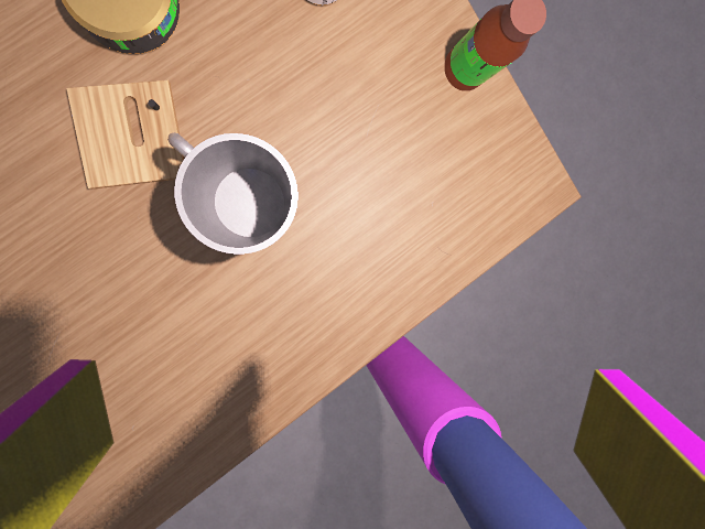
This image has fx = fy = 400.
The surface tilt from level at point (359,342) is 0°.
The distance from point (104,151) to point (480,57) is 33.7 centimeters.
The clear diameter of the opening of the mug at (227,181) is 7.3 centimeters.
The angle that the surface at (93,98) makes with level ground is 0°.
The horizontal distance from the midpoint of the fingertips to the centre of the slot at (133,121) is 19.3 centimeters.
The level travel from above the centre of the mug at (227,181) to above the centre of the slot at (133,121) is 12.0 centimeters.
